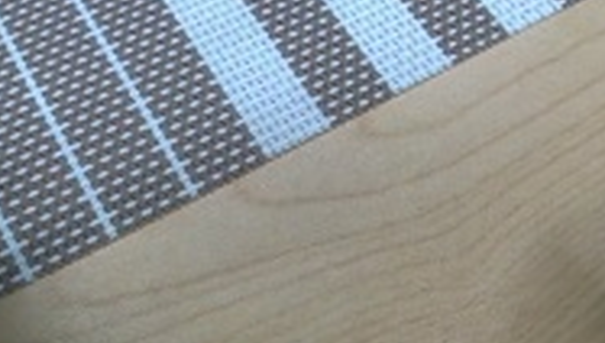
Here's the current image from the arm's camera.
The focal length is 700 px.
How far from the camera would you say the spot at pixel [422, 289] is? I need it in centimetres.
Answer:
Around 9.8 centimetres.
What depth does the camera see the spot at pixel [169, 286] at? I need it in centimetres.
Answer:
Roughly 9.5 centimetres.
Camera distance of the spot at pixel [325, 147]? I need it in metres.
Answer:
Approximately 0.107 metres.
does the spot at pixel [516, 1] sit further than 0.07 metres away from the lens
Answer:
yes
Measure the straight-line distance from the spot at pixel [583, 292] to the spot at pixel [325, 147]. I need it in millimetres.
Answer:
Looks like 42 millimetres.
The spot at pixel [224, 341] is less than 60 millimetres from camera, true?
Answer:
no
